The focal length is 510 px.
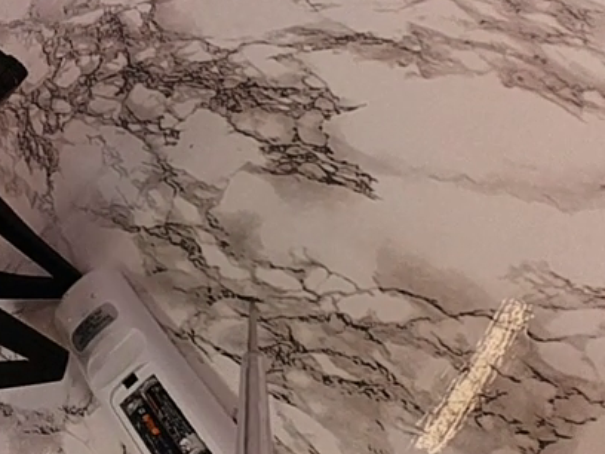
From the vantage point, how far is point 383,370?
0.680 feet

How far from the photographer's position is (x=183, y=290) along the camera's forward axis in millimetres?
245

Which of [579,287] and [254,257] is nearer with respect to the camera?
[579,287]

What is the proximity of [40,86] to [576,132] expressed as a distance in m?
0.369

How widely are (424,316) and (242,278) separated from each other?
87 mm

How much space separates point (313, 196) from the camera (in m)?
0.253

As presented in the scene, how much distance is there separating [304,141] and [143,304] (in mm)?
119

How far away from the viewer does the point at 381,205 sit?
9.55 inches

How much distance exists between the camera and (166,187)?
0.906 ft

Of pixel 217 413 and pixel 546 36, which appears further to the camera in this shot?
pixel 546 36

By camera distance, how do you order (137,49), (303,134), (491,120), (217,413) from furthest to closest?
(137,49) → (303,134) → (491,120) → (217,413)

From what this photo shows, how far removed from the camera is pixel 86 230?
0.905ft

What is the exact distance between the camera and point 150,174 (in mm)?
283

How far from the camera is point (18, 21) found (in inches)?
16.55

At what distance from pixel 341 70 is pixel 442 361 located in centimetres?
17.2

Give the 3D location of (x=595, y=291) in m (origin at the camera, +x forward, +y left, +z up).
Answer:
(0.201, -0.130, -0.026)

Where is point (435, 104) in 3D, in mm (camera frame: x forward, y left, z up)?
(263, -71, 65)

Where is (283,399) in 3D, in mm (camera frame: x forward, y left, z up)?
(210, 7, -73)

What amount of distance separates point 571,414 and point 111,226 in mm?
249

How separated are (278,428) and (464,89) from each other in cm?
19.6

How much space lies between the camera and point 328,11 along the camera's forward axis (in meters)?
0.315

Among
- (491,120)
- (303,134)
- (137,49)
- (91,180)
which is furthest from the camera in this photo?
(137,49)

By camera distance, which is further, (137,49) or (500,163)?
(137,49)
